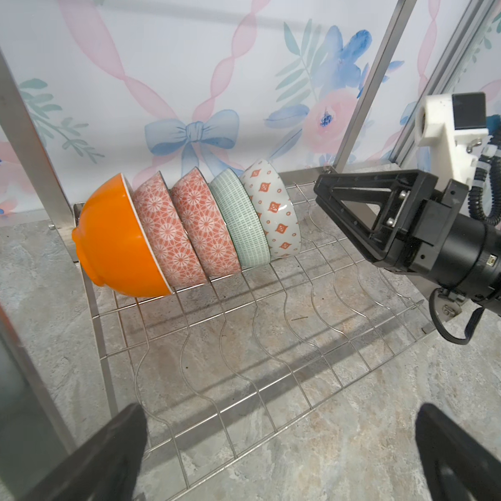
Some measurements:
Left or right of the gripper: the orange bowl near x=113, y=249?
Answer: left
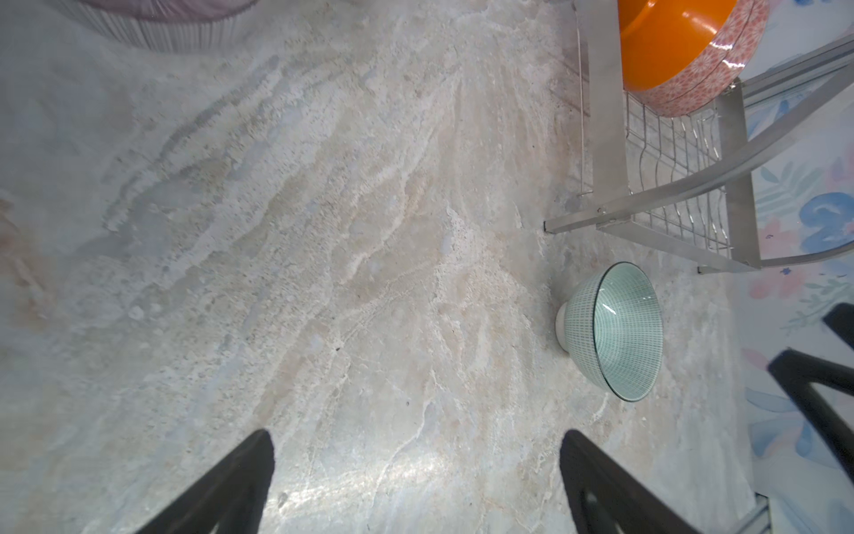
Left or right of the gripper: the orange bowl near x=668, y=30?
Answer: right
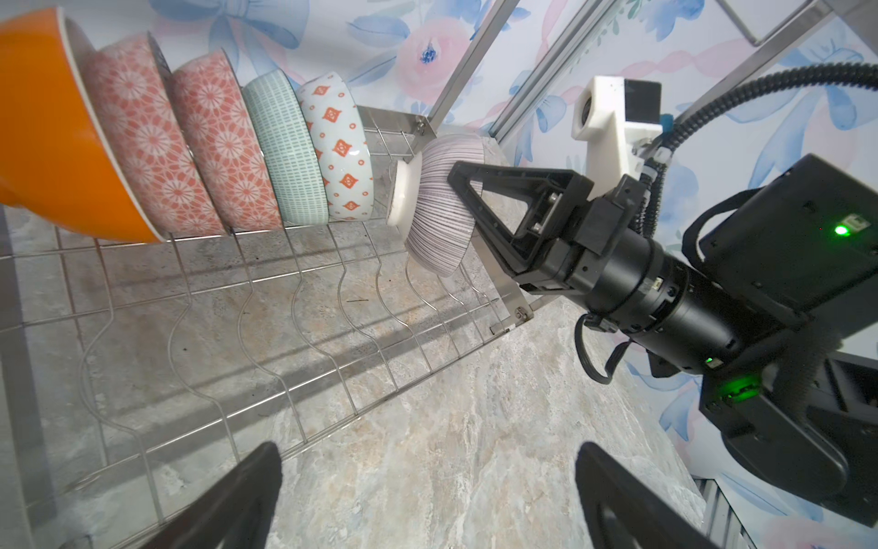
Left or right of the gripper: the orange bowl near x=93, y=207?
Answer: left
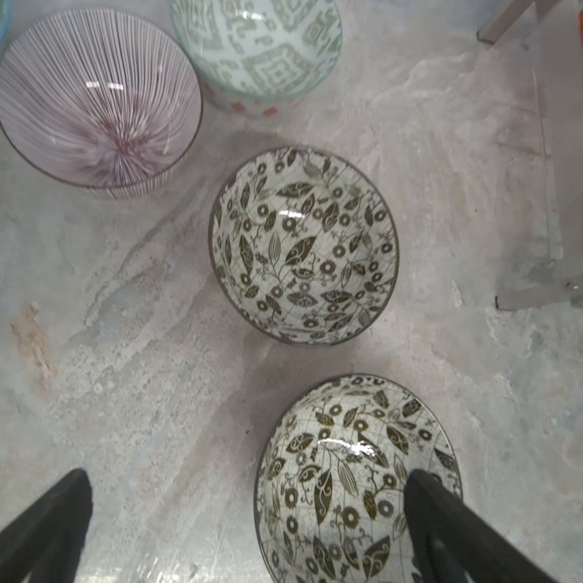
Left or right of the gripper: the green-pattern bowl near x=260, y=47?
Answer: right
